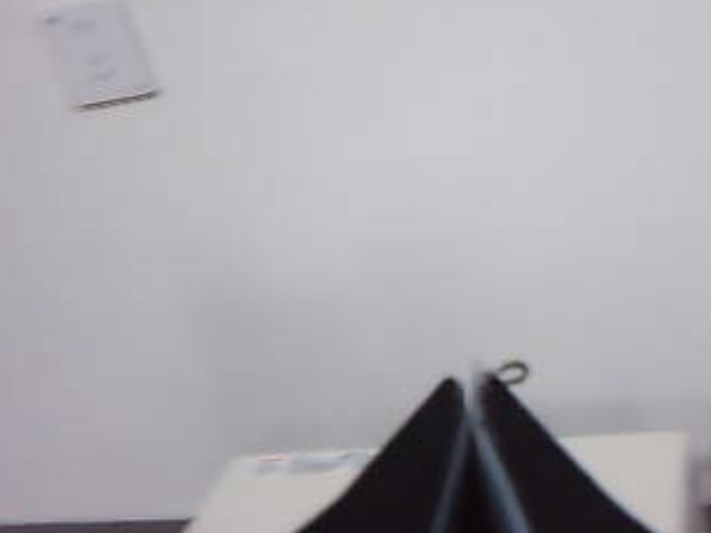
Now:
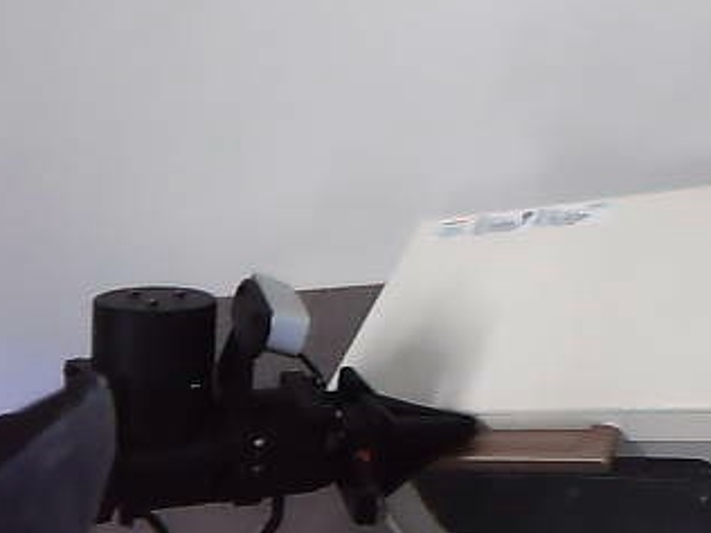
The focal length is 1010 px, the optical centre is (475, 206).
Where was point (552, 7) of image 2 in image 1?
[384, 256]
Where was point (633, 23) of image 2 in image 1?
[459, 277]
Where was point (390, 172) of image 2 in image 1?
[204, 403]
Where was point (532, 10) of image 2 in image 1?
[364, 256]
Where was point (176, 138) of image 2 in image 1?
out of view
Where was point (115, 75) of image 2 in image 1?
out of view
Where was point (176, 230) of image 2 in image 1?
out of view
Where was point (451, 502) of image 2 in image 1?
out of view
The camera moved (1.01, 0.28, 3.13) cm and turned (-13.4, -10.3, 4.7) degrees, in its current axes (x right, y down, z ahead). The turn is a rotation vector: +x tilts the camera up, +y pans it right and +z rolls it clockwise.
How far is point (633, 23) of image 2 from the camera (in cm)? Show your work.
Same point in image 1: (459, 277)
Lens distortion: small
Corrected for the turn = (459, 277) rotated by (13.4, 10.3, -4.7) degrees = (640, 32)
Parallax in y = 32 − 23 = 9 px, too small to triangulate
Depth by eye ≈ 83.6 cm
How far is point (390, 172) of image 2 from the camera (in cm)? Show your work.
Same point in image 1: (204, 403)
Lens distortion: small
Corrected for the turn = (204, 403) rotated by (13.4, 10.3, -4.7) degrees = (402, 175)
Parallax in x = 402 − 390 = 12 px
Pixels from centre = 402 − 475 = -73 px
Depth = (focal length × move right − pixels from centre × move ahead) / parallax = (1010 × 1.01 − (-73) × 3.13) / 12 = (1020.1 − (-228.49)) / 12 = 1248.59 / 12 = 104.0 cm
